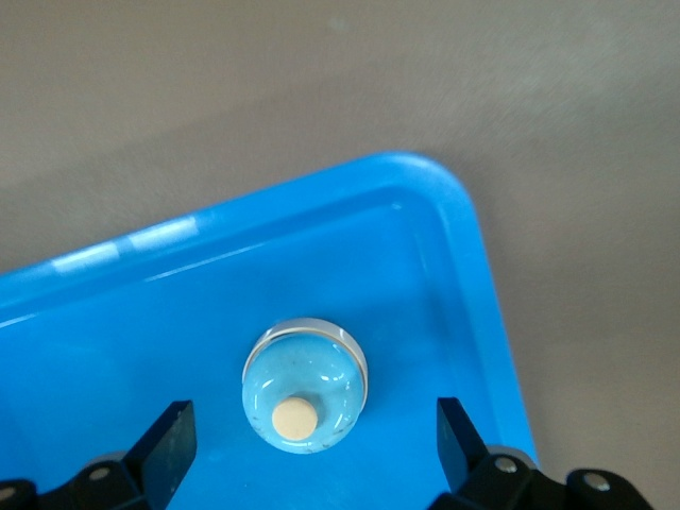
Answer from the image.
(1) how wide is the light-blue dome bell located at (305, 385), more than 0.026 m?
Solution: Yep
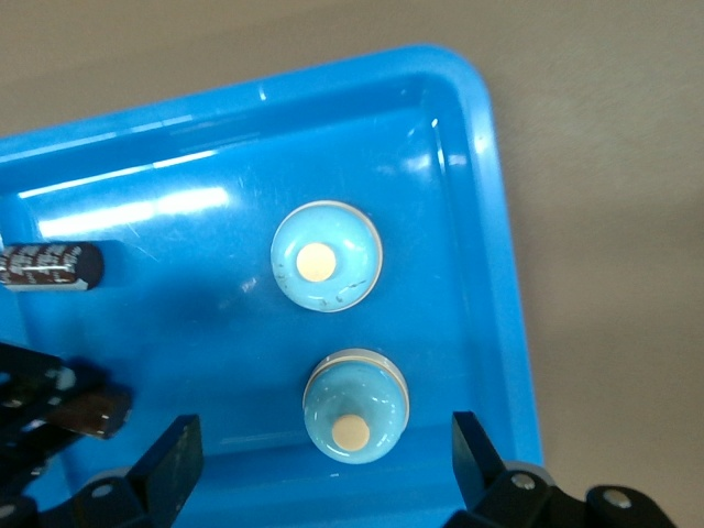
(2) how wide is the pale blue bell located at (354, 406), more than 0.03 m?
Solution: Yep
